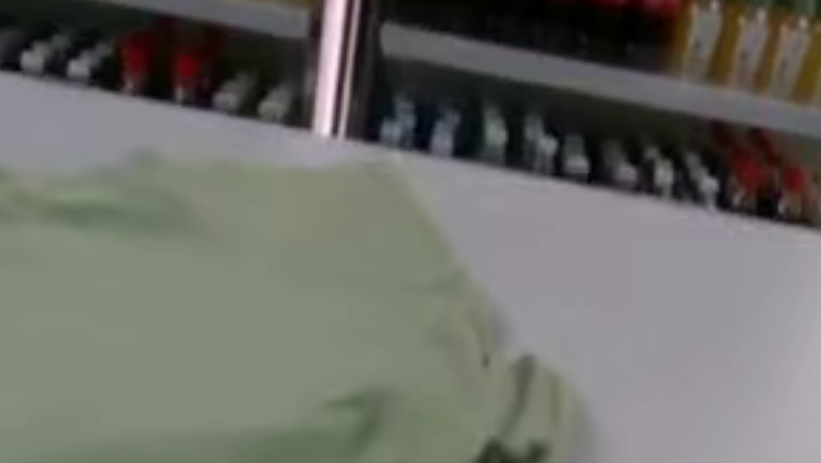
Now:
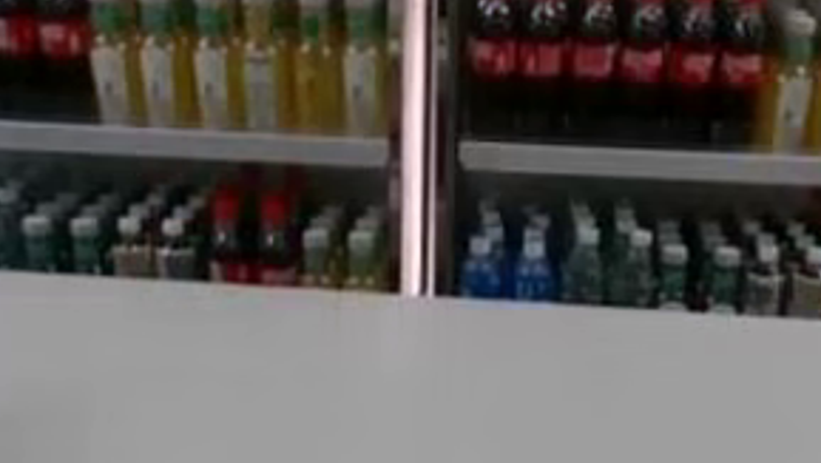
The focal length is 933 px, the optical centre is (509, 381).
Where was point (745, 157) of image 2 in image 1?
[654, 81]
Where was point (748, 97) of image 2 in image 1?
[663, 23]
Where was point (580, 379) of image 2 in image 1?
[478, 227]
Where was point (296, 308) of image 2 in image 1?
[220, 136]
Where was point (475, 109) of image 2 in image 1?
out of view
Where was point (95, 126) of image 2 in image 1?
out of view
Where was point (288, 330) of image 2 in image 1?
[212, 153]
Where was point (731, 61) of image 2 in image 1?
out of view
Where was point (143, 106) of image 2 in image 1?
out of view
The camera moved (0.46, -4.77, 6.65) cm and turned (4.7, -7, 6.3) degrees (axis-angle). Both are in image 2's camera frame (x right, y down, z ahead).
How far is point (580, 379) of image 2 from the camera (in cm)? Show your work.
In image 1: (478, 227)
Lens distortion: small
Corrected for the turn = (478, 227) rotated by (-4.7, 7, -6.3) degrees = (579, 302)
Parallax in y = 302 - 379 = -77 px
Pixels from centre = 302 - 381 = -79 px
Depth = (focal length * move down - pixels from centre * move ahead) / parallax = (933 * (-4.77) - (-79) * 6.65) / (-77) = (-4450.41 - (-525.35)) / (-77) = -3925.06 / (-77) = 51.0 cm
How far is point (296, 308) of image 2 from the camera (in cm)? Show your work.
In image 1: (220, 136)
Lens distortion: small
Corrected for the turn = (220, 136) rotated by (-4.7, 7, -6.3) degrees = (325, 248)
Parallax in y = 248 - 308 = -60 px
Pixels from centre = 248 - 381 = -133 px
Depth = (focal length * move down - pixels from centre * move ahead) / parallax = (933 * (-4.77) - (-133) * 6.65) / (-60) = (-4450.41 - (-884.45)) / (-60) = -3565.96 / (-60) = 59.4 cm
